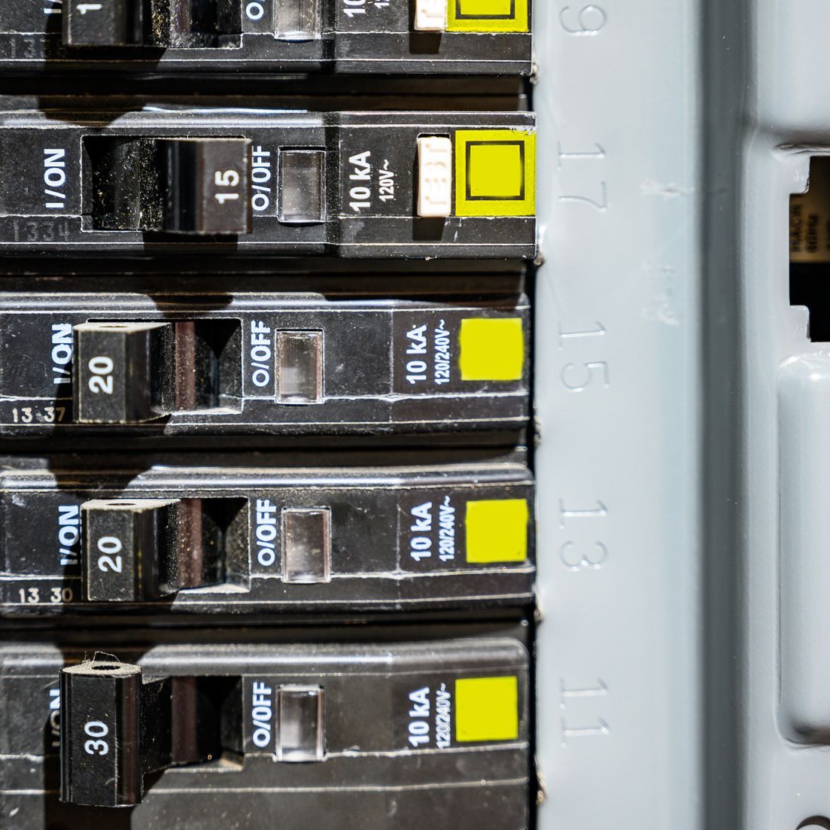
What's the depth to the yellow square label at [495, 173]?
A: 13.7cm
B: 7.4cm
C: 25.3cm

A

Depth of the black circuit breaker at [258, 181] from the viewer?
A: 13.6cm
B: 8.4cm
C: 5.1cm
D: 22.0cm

A

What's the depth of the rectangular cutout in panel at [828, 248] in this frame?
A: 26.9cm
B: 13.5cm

B

